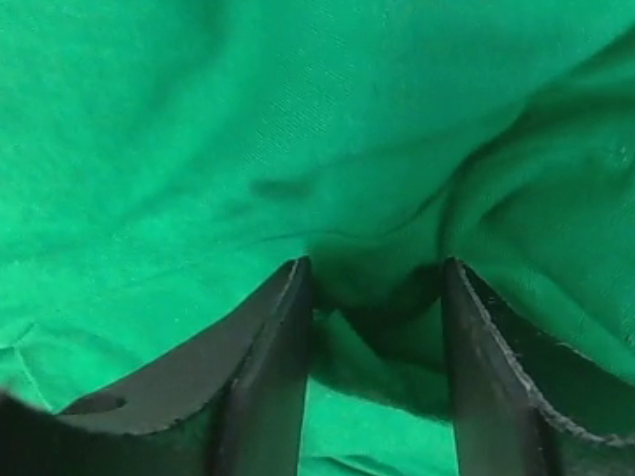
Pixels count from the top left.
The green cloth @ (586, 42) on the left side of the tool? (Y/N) N.
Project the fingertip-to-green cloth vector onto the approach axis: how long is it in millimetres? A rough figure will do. 7
